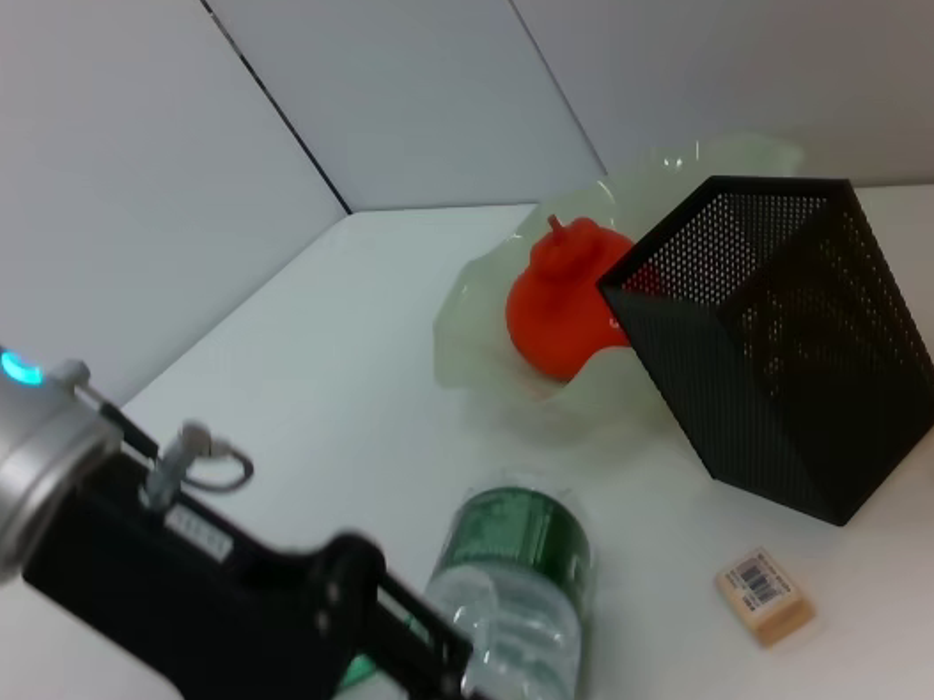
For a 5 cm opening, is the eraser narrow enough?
Yes.
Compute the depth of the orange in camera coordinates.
56.8 cm.
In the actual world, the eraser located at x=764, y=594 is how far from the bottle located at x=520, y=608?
8.7 cm.
